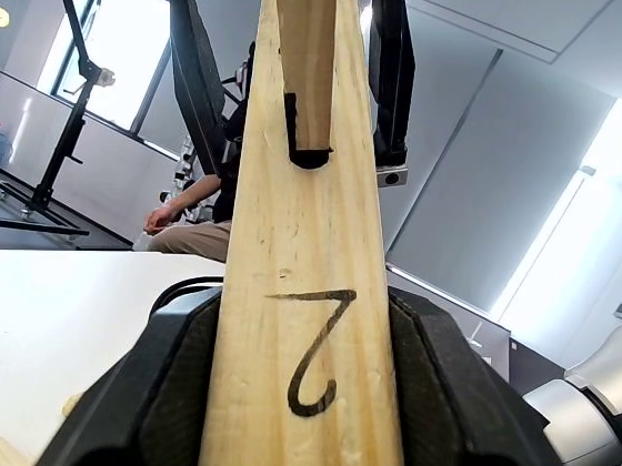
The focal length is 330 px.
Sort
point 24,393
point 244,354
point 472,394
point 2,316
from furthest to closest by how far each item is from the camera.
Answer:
point 2,316 → point 24,393 → point 244,354 → point 472,394

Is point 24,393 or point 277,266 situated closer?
point 277,266

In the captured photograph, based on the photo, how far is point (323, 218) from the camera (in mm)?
92

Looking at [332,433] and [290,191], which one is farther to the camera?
[290,191]

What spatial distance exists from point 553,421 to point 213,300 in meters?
0.287

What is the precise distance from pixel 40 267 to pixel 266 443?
610 millimetres

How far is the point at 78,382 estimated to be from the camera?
331mm

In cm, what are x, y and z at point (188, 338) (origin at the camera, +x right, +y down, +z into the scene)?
(-2.5, 2.2, 6.7)

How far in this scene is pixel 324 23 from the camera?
8.8cm

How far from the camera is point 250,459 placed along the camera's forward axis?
0.209 ft

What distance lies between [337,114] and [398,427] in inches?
3.48

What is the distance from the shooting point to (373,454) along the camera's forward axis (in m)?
0.063

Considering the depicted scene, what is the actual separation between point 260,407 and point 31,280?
56.1 cm

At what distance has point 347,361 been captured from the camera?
7.2 cm

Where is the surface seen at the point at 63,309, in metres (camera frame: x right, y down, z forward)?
(-0.330, 0.102, 0.444)

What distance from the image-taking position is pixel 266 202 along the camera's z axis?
9.5 cm

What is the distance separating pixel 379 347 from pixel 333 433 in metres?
0.020

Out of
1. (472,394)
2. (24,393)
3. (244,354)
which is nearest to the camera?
(472,394)

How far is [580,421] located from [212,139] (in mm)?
308

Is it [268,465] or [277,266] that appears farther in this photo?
[277,266]

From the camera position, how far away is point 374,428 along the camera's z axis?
2.56 inches

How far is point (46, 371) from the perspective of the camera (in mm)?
325

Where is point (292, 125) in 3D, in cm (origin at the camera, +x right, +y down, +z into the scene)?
(-0.5, -3.0, 9.8)
